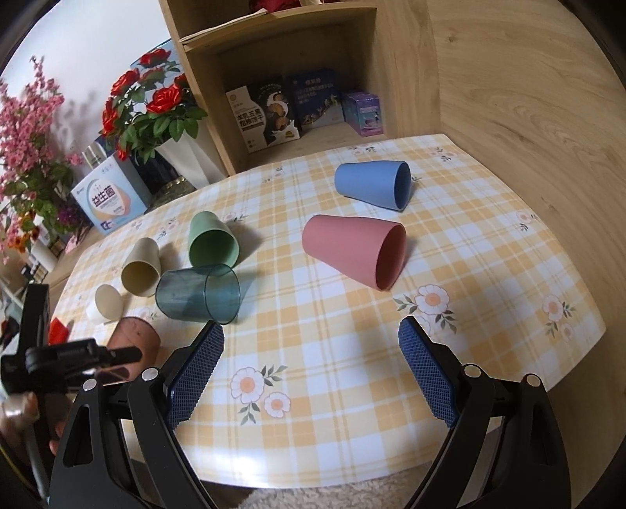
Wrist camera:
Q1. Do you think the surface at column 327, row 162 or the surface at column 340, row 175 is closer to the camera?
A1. The surface at column 340, row 175

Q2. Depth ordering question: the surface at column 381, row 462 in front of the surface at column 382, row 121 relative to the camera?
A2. Yep

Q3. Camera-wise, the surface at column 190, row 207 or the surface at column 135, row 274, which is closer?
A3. The surface at column 135, row 274

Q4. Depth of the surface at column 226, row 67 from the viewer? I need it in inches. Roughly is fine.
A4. 23 inches

